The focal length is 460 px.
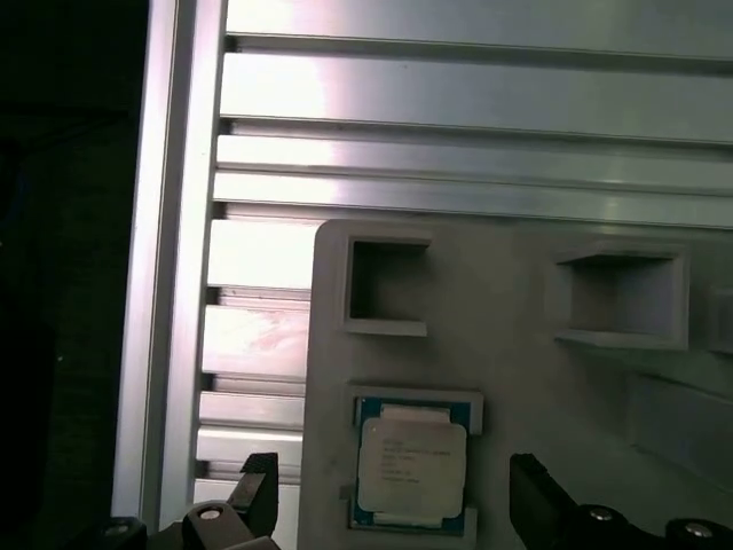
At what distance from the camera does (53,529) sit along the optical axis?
102.8cm

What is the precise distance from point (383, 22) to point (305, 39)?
0.038 meters

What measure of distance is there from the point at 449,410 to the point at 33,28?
4.526 feet

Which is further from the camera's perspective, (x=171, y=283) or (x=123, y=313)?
(x=123, y=313)

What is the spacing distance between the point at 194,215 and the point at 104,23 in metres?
1.168

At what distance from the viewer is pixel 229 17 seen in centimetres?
21.5

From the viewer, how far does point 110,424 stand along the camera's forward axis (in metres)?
1.038

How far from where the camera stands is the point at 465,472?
0.199 m

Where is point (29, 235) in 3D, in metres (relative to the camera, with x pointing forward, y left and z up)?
(1.061, 0.791, 0.104)

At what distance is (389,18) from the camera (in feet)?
0.700

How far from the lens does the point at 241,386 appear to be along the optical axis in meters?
0.211

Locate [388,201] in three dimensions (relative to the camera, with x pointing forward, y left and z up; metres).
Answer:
(0.211, -0.011, 0.036)

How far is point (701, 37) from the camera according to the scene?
0.688 ft

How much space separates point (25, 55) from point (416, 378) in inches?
52.70

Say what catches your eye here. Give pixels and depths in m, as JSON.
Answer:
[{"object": "cpu", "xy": [411, 464], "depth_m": 0.184}]

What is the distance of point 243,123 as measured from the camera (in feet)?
0.707

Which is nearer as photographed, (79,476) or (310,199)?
(310,199)

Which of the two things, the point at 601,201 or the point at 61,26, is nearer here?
the point at 601,201
